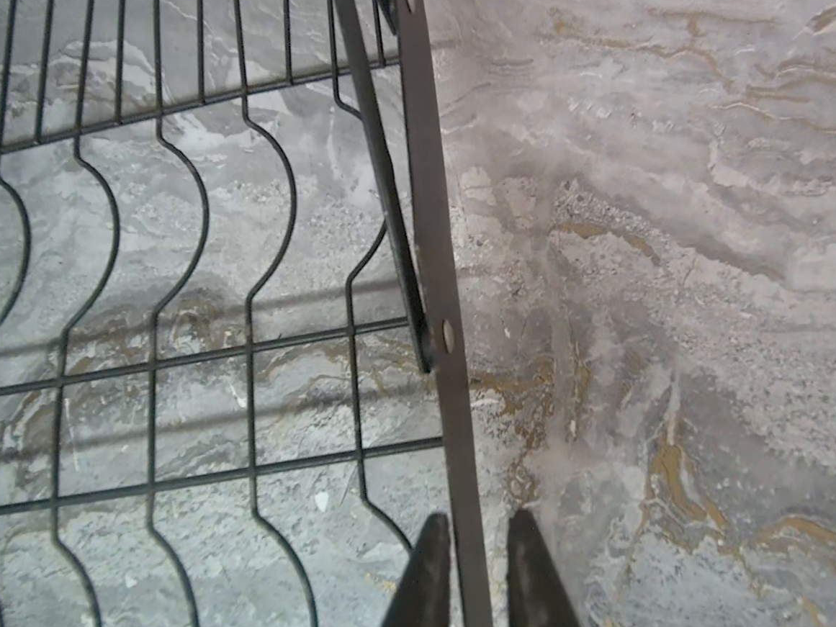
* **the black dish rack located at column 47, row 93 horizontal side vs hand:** left
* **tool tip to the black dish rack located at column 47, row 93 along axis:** 174 millimeters
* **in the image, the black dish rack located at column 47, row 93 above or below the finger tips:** above
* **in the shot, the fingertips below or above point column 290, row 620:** above
